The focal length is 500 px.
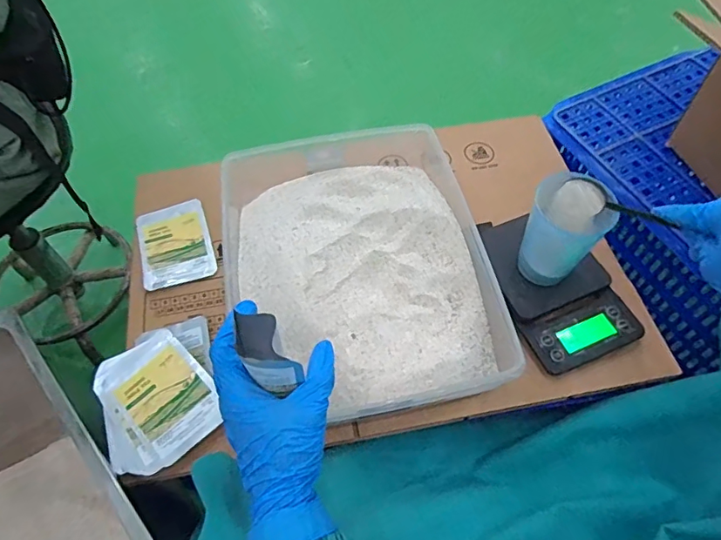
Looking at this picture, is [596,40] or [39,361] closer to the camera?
[39,361]

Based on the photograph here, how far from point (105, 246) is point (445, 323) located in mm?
857

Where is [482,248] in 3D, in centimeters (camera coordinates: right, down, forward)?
(13.6, -2.4, 55.7)

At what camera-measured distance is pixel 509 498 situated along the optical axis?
513mm

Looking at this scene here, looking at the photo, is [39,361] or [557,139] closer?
[39,361]

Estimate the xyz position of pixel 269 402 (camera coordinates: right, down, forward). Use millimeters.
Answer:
(-65, 96, 358)

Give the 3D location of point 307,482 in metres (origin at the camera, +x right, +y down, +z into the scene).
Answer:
(-0.037, 0.149, 0.348)

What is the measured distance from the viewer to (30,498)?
2.347 feet

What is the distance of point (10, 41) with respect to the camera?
1.926 ft

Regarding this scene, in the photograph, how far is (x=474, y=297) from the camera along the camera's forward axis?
22.28 inches

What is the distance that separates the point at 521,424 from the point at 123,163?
1.503m

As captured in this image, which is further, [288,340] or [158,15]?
[158,15]

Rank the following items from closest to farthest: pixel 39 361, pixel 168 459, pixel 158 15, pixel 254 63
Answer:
pixel 168 459, pixel 39 361, pixel 158 15, pixel 254 63

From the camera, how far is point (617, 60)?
1.658m

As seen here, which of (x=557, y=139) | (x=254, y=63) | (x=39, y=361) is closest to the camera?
(x=39, y=361)

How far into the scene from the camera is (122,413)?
521 millimetres

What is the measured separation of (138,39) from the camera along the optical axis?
1.592 m

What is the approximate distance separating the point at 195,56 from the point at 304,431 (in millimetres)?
1665

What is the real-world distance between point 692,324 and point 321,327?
538mm

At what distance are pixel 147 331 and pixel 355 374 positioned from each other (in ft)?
0.862

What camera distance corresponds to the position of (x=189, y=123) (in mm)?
1723

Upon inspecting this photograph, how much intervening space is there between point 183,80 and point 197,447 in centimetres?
150.1

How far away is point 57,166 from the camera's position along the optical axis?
26.22 inches
